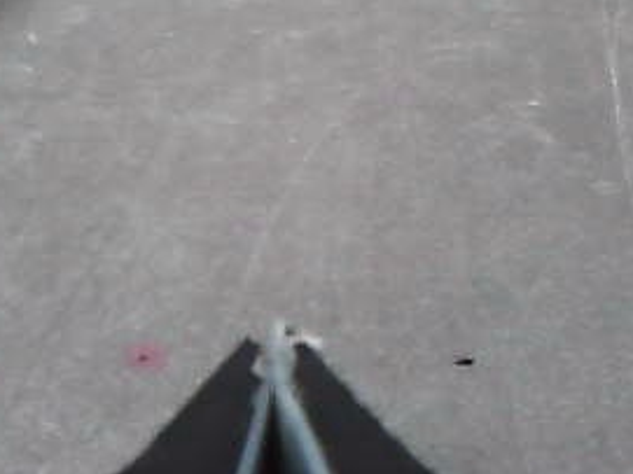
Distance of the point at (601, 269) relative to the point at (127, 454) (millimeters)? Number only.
152
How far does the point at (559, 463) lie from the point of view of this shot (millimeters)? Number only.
267
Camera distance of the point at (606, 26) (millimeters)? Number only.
450
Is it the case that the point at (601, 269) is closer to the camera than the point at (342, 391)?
nope
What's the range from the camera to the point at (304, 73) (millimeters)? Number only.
419
